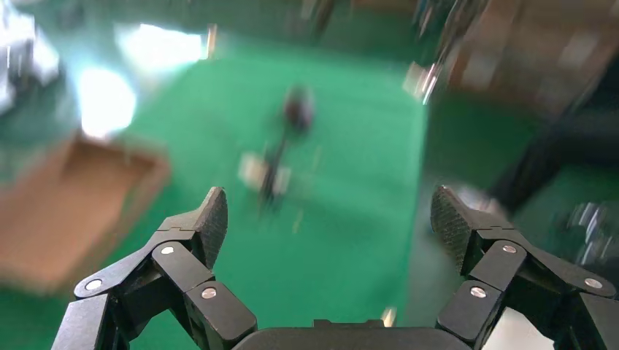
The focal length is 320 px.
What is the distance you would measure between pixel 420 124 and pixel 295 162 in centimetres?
23.1

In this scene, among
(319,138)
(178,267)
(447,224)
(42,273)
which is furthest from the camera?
(319,138)

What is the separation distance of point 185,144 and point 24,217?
0.23 meters

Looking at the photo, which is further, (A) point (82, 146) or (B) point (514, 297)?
(A) point (82, 146)

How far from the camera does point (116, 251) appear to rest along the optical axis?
1.377 ft

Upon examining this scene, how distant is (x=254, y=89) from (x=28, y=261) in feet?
1.38

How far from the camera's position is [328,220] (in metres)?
0.45

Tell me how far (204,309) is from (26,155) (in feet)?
1.90

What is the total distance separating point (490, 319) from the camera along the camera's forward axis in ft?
0.27

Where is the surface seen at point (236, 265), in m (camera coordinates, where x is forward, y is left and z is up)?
(0.413, 0.097, -0.112)

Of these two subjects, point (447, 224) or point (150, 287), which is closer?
point (150, 287)

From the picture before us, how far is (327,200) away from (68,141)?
42.1 cm

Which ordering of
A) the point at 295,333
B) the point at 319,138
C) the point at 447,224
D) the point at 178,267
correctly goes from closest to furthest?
1. the point at 295,333
2. the point at 178,267
3. the point at 447,224
4. the point at 319,138

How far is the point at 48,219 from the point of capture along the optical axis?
0.43 metres

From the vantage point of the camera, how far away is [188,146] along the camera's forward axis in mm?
517

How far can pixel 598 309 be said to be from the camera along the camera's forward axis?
0.265ft

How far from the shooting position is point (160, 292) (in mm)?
102

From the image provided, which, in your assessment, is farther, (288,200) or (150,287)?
(288,200)

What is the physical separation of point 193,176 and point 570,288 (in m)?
0.47

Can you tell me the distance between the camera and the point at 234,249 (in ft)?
1.40

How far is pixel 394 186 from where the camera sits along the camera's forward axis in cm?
48.2

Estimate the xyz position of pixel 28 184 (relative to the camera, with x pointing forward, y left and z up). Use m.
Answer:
(0.460, 0.412, -0.009)

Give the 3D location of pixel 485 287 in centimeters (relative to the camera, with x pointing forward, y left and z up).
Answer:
(8.5, -4.7, -2.9)
